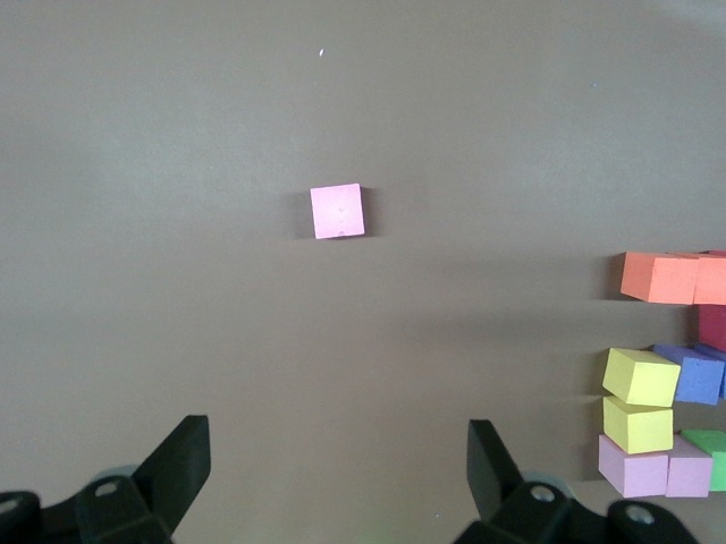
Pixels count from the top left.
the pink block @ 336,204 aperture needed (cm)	6
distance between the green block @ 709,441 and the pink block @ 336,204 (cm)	63
